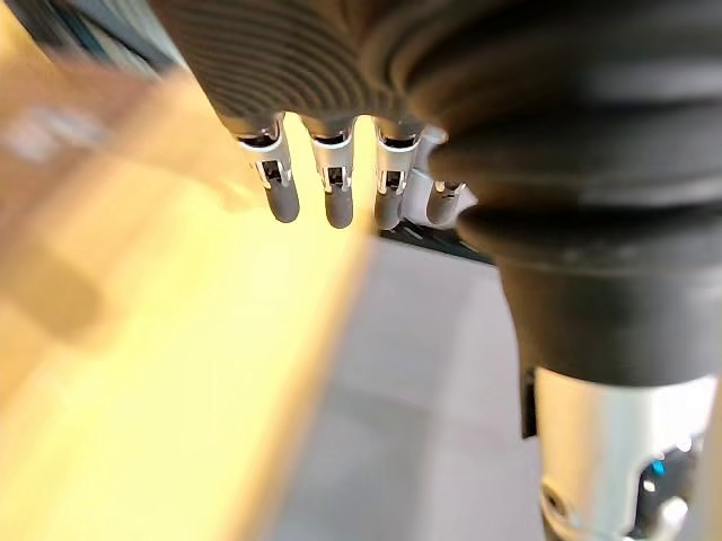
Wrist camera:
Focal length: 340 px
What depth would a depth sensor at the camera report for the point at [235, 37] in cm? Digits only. 6.6
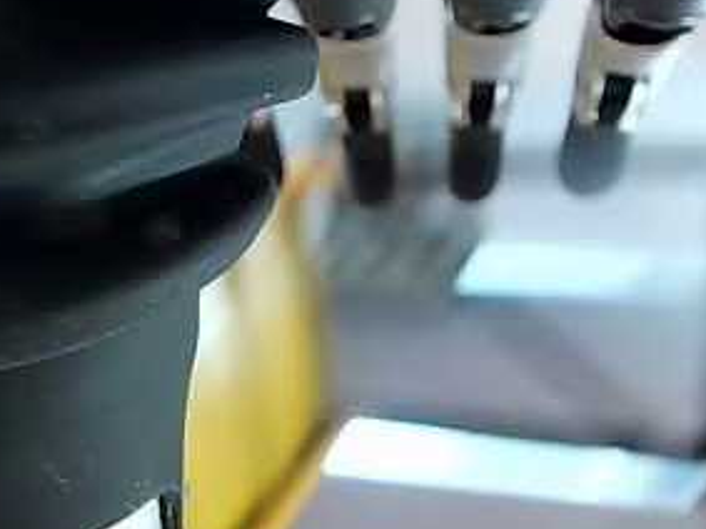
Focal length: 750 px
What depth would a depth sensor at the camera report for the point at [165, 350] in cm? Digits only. 7.7
